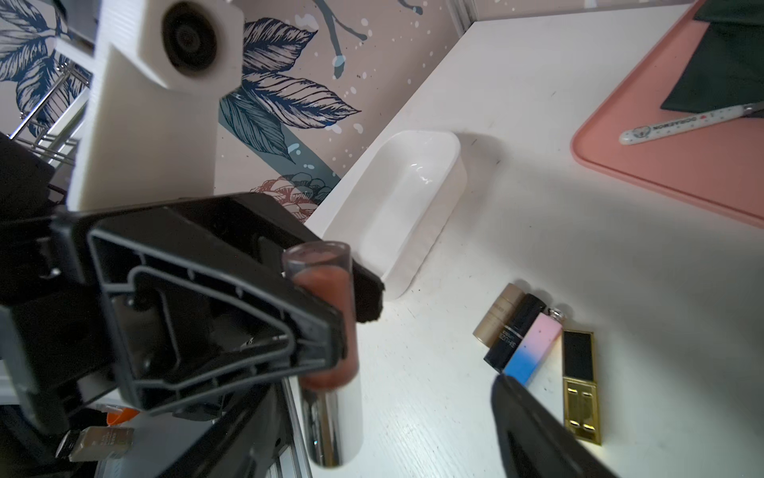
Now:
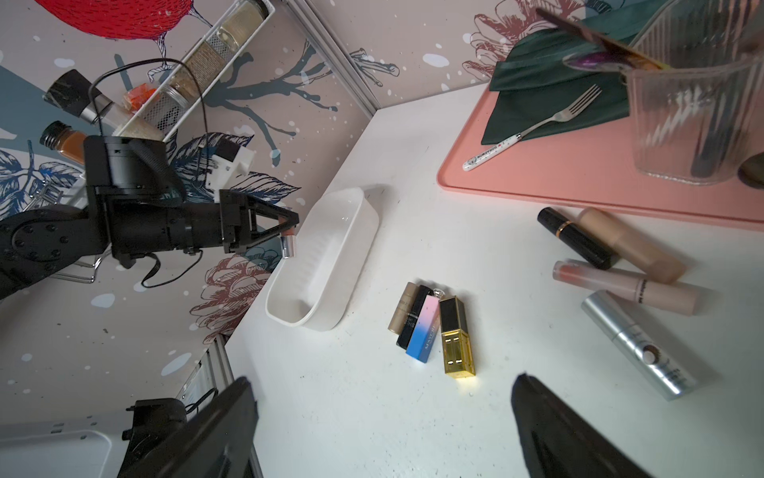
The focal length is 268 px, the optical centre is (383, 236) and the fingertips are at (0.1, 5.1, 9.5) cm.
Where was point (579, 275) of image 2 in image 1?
out of view
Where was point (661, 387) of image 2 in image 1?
out of view
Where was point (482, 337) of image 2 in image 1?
[617, 396]
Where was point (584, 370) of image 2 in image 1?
out of view
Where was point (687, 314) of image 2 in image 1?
out of view
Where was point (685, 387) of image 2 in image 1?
out of view
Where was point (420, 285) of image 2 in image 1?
[528, 294]
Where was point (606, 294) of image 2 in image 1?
out of view
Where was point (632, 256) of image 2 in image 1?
out of view
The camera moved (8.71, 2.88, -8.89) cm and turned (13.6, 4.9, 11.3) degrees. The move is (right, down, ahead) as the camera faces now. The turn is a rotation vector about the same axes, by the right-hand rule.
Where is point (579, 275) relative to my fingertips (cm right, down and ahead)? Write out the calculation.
Match in image 1: out of view, so can't triangulate
Depth by eye ≈ 24.6 cm
Right of the camera ≈ 18.0 cm
Down from the camera ≈ 3.3 cm
From the fingertips = (right, down, depth) - fingertips = (18.0, 3.3, 24.6) - (0.1, 5.1, 9.5) = (17.9, -1.8, 15.1) cm
Between the fingers? no
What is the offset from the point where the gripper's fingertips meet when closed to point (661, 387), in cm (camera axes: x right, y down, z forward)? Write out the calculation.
Match in image 1: out of view, so can't triangulate
Depth by eye ≈ 18.3 cm
Right of the camera ≈ 19.0 cm
Down from the camera ≈ 9.7 cm
From the fingertips = (right, down, depth) - fingertips = (19.0, 9.7, 18.3) - (0.1, 5.1, 9.5) = (18.9, 4.6, 8.8) cm
Between the fingers? no
